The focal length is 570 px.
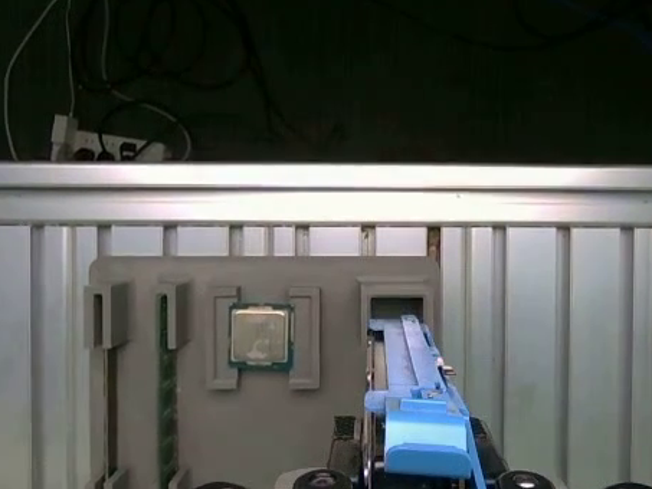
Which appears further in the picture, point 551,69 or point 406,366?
point 551,69

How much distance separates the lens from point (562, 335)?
13.49 inches

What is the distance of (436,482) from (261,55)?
1160 millimetres

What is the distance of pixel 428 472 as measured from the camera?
114 mm

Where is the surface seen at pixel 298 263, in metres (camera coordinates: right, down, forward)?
(-0.016, 0.011, 0.342)

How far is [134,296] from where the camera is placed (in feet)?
1.131

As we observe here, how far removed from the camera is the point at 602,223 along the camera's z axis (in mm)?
337

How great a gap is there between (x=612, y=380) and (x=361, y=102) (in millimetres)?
920

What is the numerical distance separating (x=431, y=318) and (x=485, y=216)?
0.238ft

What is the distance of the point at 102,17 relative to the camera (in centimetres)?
119.9

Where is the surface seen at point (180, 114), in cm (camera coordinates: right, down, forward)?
(-29.9, -27.1, 119.9)

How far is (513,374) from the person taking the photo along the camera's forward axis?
1.132ft

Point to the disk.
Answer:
[413,396]

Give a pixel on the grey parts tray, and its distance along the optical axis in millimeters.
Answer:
(336,281), 339 millimeters

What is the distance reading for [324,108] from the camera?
3.866 feet

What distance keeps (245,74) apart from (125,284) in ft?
3.026

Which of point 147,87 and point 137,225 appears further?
point 147,87

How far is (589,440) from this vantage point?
344mm

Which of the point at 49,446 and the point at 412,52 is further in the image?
the point at 412,52
